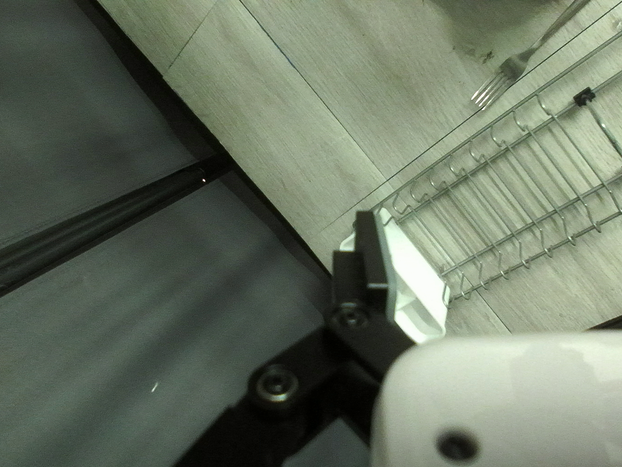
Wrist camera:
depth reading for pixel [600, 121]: 47.3 centimeters.
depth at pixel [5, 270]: 44.7 centimeters.
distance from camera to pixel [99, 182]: 58.5 centimeters.
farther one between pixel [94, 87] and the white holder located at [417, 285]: Pixel [94, 87].
